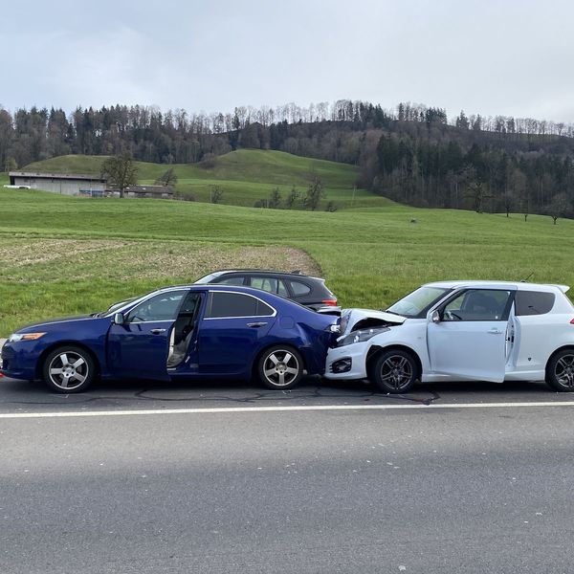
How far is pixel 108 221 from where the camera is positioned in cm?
4625

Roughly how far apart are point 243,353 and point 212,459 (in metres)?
2.94

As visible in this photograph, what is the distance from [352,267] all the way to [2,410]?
53.4 ft

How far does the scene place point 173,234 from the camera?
39312 millimetres

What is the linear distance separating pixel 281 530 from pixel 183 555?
2.30 ft

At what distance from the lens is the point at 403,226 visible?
51.5 meters

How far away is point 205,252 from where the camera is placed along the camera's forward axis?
25328mm

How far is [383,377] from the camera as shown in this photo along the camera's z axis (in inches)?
333

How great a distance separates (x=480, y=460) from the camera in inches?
224

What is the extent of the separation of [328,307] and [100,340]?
16.3 ft

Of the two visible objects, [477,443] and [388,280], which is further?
[388,280]

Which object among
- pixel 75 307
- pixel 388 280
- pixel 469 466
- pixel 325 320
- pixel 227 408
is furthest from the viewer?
pixel 388 280

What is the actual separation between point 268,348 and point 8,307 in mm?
9290

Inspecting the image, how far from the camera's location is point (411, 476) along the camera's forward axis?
206 inches

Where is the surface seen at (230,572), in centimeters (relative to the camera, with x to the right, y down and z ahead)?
(-33, 167, 360)

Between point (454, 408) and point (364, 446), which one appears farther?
point (454, 408)

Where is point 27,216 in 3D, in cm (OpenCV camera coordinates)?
(-2051, -555, 4866)

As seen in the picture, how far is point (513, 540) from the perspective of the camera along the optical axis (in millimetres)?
4066

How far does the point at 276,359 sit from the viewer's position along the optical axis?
8.59 meters

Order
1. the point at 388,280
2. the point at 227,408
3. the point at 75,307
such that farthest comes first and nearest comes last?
the point at 388,280 → the point at 75,307 → the point at 227,408

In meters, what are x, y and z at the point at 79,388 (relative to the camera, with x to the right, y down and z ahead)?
(-2.74, 1.35, 8.14)

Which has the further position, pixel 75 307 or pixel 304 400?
pixel 75 307

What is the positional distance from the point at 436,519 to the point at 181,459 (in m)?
2.34
